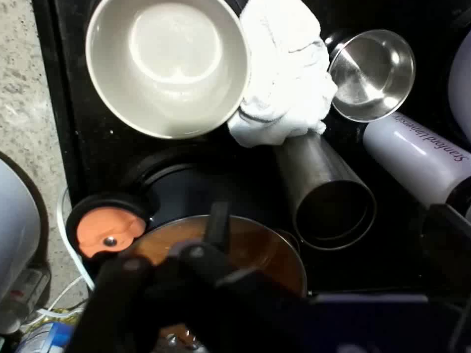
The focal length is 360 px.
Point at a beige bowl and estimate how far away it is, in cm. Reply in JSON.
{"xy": [177, 46], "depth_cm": 41.2}
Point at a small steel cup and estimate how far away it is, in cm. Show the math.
Location: (375, 60)
Endpoints: (368, 30), (377, 120)
Apparent size = sqrt((377 - 368)**2 + (120 - 30)**2) = 90 px
Actual size ~ 11.2 cm
Distance = focal length * actual size / apparent size = 360 * 11.2 / 90 = 44.8 cm
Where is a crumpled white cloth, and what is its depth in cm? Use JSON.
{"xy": [283, 71], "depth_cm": 42.8}
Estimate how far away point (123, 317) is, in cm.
8.7
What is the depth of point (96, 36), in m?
0.338
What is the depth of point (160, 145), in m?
0.486
